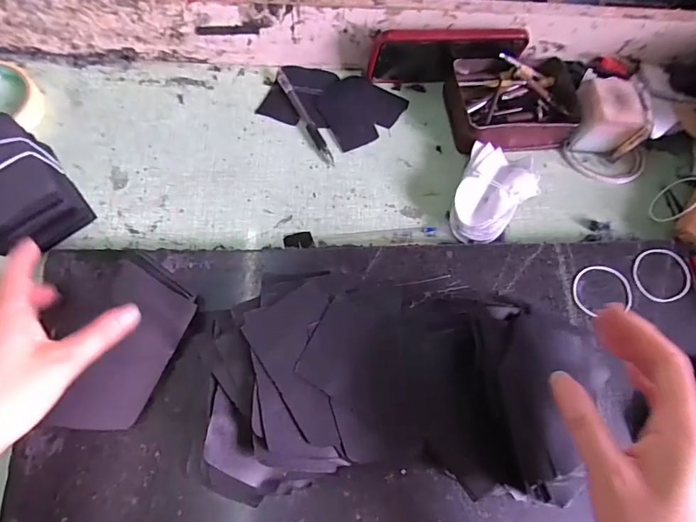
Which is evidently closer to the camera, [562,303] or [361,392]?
[361,392]

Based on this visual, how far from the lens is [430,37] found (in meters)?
0.437

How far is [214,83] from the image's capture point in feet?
1.572

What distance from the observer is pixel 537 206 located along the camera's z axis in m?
0.464

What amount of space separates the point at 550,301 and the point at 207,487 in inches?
13.00

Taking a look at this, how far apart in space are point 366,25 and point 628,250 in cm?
35.3

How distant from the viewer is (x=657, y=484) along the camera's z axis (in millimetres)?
220

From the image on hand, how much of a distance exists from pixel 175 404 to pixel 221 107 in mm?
311

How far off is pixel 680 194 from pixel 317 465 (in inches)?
19.44

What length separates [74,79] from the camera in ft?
1.522

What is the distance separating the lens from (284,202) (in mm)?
436

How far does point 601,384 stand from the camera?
0.372 m

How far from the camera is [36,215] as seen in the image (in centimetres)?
35.8

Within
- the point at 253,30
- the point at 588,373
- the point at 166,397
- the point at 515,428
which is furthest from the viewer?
the point at 253,30

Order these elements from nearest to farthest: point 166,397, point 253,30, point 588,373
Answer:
1. point 166,397
2. point 588,373
3. point 253,30

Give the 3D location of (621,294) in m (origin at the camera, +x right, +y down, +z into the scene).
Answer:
(0.259, 0.032, 0.407)

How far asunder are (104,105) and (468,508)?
0.519 metres

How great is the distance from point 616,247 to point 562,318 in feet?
0.330

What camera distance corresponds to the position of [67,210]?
37.2 cm

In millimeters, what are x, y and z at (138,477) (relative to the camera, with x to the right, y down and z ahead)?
(-157, 162, 320)

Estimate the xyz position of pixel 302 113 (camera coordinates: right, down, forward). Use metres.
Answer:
(-0.049, -0.160, 0.464)

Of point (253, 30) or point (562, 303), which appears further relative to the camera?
point (253, 30)

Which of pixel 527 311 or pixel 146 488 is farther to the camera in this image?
pixel 527 311
